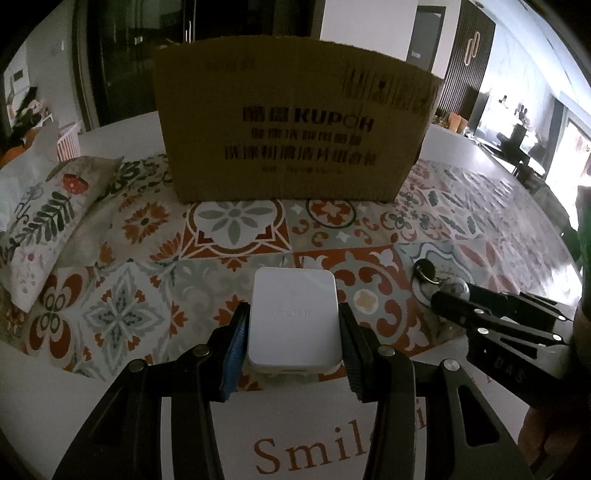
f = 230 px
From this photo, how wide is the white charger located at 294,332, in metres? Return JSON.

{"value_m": 0.042}

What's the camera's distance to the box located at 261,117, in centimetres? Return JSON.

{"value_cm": 14.5}

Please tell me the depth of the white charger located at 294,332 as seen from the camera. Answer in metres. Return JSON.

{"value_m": 0.099}

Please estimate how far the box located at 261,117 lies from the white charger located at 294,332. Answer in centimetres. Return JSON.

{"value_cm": 14.4}

